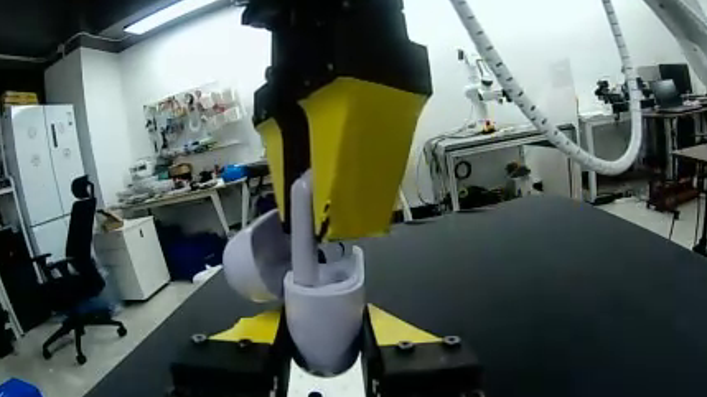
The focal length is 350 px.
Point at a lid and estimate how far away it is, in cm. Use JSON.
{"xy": [248, 256], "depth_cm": 10.9}
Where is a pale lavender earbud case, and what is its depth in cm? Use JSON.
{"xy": [323, 322], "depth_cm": 9.4}
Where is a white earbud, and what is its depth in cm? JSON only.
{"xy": [305, 231], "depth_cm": 9.3}
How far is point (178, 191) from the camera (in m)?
2.886
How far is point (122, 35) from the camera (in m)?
3.172
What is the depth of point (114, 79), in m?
3.297
